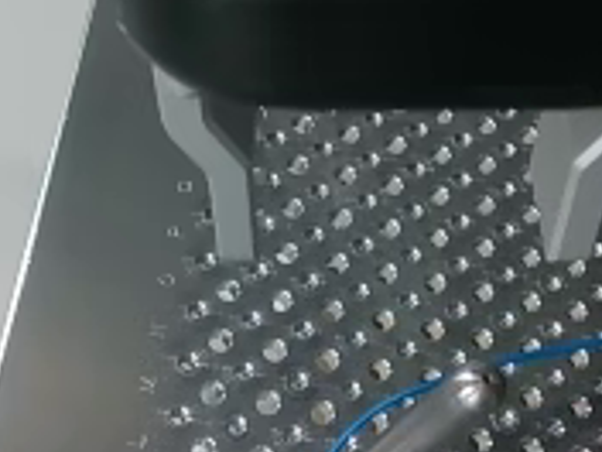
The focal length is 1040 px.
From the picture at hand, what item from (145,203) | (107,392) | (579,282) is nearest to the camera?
(107,392)

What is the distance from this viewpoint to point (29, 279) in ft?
1.22

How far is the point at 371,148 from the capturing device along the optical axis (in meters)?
0.43

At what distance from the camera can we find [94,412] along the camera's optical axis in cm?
35.6

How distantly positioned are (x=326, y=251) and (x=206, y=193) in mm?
52

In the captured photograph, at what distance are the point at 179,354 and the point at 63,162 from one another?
88 mm

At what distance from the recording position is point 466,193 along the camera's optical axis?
432 millimetres

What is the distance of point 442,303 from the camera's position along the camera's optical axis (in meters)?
0.41

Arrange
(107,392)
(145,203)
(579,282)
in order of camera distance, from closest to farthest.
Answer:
(107,392) < (145,203) < (579,282)

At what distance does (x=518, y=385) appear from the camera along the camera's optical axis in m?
0.40

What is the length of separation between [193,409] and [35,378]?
5.4 centimetres

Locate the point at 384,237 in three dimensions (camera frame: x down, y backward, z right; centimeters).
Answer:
(0.5, -41.3, 3.3)

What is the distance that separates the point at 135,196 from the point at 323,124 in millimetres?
85

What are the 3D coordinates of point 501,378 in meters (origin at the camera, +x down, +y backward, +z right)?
(0.033, -0.222, 0.043)

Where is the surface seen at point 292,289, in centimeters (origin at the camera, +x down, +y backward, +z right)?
(2.4, -39.4, -0.3)

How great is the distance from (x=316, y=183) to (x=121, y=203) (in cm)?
7.8

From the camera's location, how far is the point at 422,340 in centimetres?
39.7

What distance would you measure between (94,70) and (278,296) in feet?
0.39

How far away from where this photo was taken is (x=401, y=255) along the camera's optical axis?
414 mm

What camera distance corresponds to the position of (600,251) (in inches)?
17.22

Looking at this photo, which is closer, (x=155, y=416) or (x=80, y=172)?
(x=155, y=416)

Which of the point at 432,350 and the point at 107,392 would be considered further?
the point at 432,350
